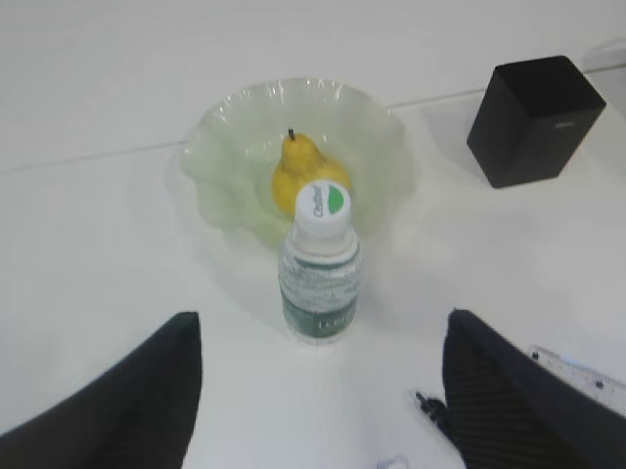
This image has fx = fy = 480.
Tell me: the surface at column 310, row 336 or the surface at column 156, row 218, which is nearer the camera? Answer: The surface at column 310, row 336.
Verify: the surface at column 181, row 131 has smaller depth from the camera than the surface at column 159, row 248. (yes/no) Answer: No.
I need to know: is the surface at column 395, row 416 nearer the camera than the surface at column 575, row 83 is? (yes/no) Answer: Yes.
